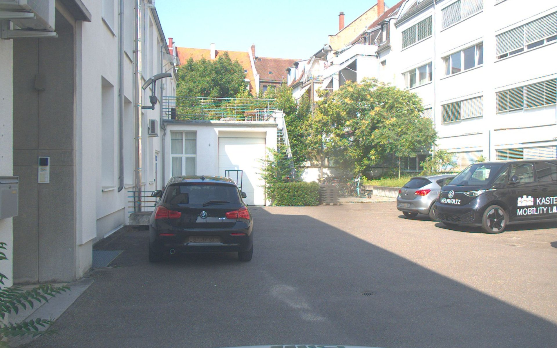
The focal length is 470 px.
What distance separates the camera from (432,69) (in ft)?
107

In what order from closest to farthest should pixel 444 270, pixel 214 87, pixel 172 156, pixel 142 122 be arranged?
pixel 444 270, pixel 142 122, pixel 172 156, pixel 214 87

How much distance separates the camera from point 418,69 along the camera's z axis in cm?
3468

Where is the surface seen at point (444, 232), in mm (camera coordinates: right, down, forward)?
(4371, 1583, 12720)

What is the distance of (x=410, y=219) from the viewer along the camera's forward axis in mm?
15721

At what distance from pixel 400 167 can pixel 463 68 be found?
24.0ft

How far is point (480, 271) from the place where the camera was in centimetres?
747

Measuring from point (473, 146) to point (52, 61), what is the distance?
26.5 meters

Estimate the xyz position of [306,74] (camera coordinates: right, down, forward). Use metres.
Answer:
(2.60, -10.34, 52.31)

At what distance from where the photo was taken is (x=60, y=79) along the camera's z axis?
6229 millimetres

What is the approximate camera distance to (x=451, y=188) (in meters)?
13.3

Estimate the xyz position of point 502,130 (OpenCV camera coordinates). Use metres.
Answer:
(12.19, -2.18, 25.98)

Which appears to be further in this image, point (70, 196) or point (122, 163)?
point (122, 163)

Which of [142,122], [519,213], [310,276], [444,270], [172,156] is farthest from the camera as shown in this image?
[172,156]

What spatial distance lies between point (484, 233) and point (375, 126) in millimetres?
21102

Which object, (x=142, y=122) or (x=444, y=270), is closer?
(x=444, y=270)

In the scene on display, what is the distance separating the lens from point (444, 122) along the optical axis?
104ft

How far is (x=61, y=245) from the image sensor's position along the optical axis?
20.5 feet

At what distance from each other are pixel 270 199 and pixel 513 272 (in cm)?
1693

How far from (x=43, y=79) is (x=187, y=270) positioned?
3.34 m

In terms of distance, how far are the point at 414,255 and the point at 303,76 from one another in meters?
45.7

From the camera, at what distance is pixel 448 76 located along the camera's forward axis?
3122 cm

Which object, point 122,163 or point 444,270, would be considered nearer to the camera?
point 444,270
